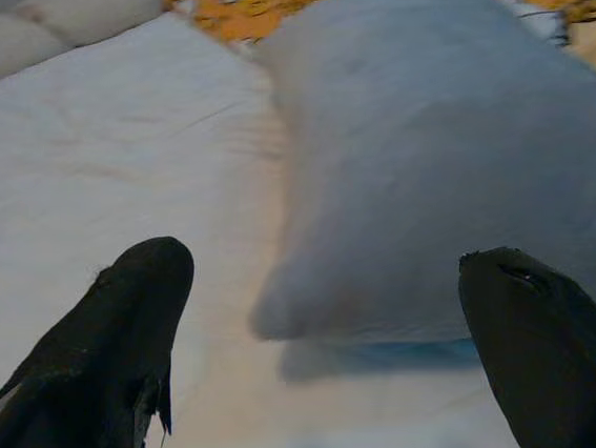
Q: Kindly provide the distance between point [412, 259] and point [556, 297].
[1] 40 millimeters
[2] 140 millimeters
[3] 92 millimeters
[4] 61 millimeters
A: [2]
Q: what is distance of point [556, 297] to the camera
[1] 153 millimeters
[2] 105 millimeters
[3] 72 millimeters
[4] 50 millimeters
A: [3]
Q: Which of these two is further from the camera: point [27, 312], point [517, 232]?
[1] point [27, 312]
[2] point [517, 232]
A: [1]
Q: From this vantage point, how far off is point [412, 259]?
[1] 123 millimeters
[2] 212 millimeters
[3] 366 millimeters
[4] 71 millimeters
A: [2]
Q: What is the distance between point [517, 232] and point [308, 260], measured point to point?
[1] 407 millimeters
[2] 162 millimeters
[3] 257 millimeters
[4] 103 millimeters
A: [4]
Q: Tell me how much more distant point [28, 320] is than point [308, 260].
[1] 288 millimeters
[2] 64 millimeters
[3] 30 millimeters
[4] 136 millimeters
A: [4]
